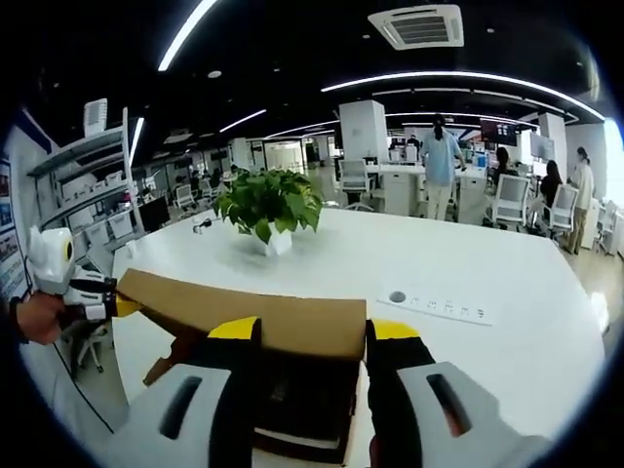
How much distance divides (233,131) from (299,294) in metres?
6.716

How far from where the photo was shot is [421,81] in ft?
10.140

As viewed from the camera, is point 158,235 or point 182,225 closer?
point 158,235

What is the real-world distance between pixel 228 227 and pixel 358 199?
285.4cm

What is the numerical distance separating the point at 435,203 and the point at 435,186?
22.6cm

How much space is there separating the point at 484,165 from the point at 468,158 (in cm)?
68.1

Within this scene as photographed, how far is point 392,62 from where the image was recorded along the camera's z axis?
2531 millimetres

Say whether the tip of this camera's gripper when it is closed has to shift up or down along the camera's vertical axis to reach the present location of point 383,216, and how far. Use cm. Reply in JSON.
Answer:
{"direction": "up", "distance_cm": 12.1}

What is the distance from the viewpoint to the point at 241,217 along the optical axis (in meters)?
0.621

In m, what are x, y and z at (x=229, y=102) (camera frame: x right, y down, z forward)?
(-2.002, -3.078, 3.964)

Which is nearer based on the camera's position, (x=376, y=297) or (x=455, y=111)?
(x=376, y=297)

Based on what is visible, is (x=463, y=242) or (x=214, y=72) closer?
(x=463, y=242)

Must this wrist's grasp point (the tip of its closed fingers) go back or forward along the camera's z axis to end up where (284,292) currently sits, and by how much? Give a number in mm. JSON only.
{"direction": "forward", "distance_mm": 384}

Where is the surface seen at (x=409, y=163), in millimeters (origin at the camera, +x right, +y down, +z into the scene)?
(2347, -1624, 4384)

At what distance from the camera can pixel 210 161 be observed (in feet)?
18.516

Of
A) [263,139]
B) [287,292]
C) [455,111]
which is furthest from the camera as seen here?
[263,139]

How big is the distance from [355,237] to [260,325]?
2.297 ft

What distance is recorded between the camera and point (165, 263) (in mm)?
736

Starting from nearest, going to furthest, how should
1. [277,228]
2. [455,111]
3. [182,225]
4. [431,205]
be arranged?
1. [277,228]
2. [182,225]
3. [431,205]
4. [455,111]

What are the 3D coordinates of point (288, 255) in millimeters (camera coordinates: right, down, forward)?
(-85, 88, 701)

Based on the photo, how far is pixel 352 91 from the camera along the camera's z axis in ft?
13.578

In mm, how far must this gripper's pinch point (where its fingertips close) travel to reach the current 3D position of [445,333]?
334

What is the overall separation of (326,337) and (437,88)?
5.236 metres

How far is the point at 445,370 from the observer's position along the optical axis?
0.051 m

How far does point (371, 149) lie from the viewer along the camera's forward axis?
484.8 cm

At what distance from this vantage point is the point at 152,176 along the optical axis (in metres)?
4.565

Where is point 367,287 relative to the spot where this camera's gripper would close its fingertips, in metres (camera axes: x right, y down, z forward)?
(0.125, 0.087, 0.362)
